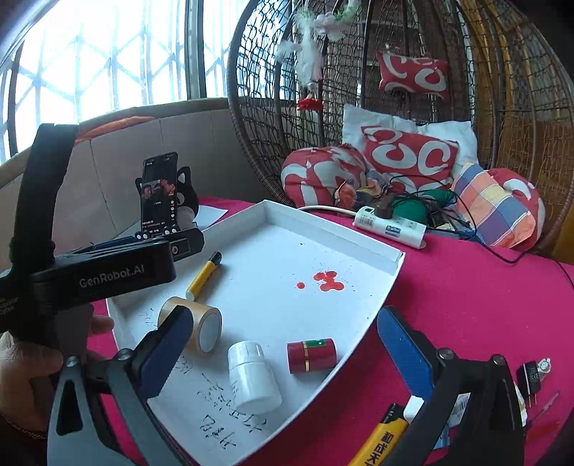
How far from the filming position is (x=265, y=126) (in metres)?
0.555

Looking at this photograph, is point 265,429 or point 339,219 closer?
point 265,429

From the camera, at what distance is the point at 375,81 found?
2.298 ft

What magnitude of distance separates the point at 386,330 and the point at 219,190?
0.684m

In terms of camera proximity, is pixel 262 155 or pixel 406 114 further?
pixel 406 114

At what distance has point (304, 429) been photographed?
13.1cm

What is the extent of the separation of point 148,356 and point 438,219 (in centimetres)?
58.1

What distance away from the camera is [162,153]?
0.465 m

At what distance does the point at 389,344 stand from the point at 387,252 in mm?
196

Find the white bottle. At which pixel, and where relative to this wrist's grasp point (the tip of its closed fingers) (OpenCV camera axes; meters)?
(252,376), offset (-0.025, 0.064, 0.013)

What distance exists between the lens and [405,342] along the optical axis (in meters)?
0.077

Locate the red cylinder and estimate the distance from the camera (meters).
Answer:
(311, 356), 0.165 meters

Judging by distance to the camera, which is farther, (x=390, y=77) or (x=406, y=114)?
(x=406, y=114)

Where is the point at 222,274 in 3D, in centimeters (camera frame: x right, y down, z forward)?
(-8.5, 4.4, 29.1)

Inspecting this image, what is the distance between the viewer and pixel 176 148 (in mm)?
501

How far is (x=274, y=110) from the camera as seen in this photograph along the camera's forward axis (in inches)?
23.31

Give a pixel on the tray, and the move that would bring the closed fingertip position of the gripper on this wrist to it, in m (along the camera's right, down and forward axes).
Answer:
(323,222), offset (0.056, -0.066, 0.194)

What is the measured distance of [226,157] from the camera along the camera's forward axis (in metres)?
0.680

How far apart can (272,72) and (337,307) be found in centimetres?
69.2

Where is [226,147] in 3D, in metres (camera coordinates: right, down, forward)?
(-0.193, -0.316, 0.672)
